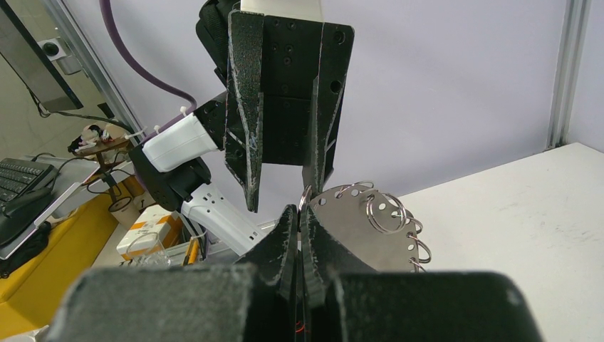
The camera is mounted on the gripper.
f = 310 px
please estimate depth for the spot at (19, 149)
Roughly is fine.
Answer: The spot at (19, 149) sits about 101in away.
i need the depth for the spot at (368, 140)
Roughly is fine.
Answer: Depth: 31in.
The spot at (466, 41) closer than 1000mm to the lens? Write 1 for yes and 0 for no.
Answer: 1
